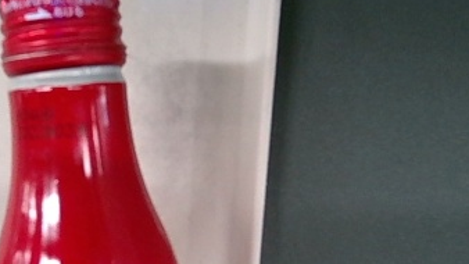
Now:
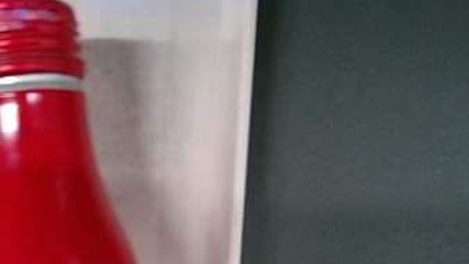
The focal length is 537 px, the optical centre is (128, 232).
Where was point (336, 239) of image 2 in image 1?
[349, 226]
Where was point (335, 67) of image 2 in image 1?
[348, 74]
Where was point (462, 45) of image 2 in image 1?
[462, 54]
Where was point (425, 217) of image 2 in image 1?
[429, 206]
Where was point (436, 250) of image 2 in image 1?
[438, 236]
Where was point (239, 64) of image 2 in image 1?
[263, 71]
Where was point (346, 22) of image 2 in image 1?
[358, 34]
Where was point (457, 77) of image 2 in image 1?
[457, 82]
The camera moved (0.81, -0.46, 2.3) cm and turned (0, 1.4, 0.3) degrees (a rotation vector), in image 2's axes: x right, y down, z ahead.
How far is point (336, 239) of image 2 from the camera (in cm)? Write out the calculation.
Same point in image 1: (349, 226)
Lens distortion: small
Corrected for the turn = (349, 226) rotated by (0, -1.4, -0.3) degrees = (334, 225)
Disparity in y = 225 - 239 = -14 px
Pixels from centre = 225 - 232 = -7 px
Depth = (focal length * move down - pixels from centre * move ahead) / disparity = (537 * (-0.46) - (-7) * 2.3) / (-14) = (-247.02 - (-16.1)) / (-14) = -230.92 / (-14) = 16.5 cm
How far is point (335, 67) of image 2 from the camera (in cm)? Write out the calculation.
Same point in image 1: (348, 74)
Lens distortion: small
Corrected for the turn = (348, 74) rotated by (0, -1.4, -0.3) degrees = (332, 74)
Disparity in y = 74 - 67 = 7 px, too small to triangulate
Estimated depth: about 16.1 cm
